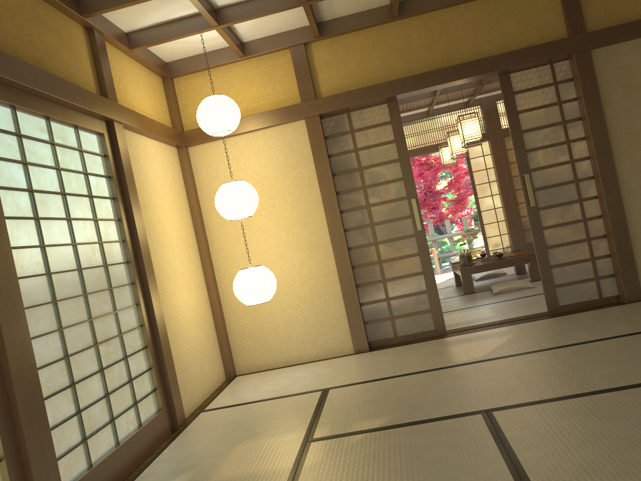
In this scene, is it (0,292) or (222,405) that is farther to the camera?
(222,405)

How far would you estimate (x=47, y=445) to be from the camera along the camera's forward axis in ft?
8.36

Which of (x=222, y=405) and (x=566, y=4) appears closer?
(x=222, y=405)

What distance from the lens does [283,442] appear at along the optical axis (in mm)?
3195

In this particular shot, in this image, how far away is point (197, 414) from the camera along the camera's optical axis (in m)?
4.17

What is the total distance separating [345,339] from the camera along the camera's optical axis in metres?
5.18

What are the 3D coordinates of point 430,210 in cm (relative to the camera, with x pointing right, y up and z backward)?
(284, 79, -1436)

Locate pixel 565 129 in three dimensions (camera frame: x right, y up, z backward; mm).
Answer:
(2214, 1004, -5016)

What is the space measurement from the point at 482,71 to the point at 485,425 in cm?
326

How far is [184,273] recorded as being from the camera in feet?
15.6

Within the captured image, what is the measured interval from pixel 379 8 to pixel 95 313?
356 centimetres

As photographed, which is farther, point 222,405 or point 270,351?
point 270,351

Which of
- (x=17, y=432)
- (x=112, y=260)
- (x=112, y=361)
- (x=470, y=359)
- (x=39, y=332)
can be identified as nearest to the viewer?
(x=17, y=432)

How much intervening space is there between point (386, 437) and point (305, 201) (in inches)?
106

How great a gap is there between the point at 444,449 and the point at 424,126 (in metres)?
8.37

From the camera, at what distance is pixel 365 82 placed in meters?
5.09

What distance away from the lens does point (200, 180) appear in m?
5.30

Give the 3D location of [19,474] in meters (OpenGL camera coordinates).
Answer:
(-1.30, -1.01, -2.39)

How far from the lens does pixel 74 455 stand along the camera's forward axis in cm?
283

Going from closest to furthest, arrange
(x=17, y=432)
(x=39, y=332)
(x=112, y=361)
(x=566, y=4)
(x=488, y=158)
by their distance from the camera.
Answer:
(x=17, y=432) < (x=39, y=332) < (x=112, y=361) < (x=566, y=4) < (x=488, y=158)

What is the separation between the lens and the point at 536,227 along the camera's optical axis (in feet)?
16.6

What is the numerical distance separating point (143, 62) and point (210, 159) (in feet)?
3.39

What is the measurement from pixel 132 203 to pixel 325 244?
1885 mm
